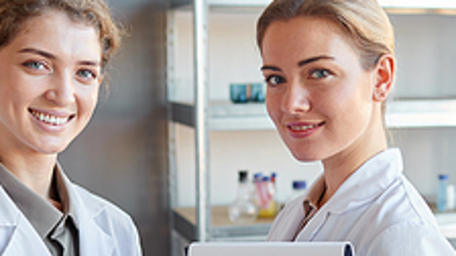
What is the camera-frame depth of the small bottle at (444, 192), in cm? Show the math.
Edges: (442, 173), (443, 211)
Physical size across the line of sight ≈ 12.6 cm
Size in the image = √((443 - 442)² + (211 - 173)²) = 38 px
Focal length ≈ 860 px
Depth = focal length × physical size / size in the image = 860 × 12.6 / 38 = 285.2 cm
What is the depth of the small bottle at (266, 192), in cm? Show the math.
Edges: (264, 174), (266, 217)
Physical size across the line of sight ≈ 14.2 cm
Size in the image = √((266 - 264)² + (217 - 174)²) = 43 px
Depth = focal length × physical size / size in the image = 860 × 14.2 / 43 = 284.0 cm
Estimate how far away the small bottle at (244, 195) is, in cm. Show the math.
Edges: (241, 169), (241, 218)
Physical size across the line of sight ≈ 15.7 cm
Size in the image = 218 - 169 = 49 px
Depth = focal length × physical size / size in the image = 860 × 15.7 / 49 = 275.6 cm
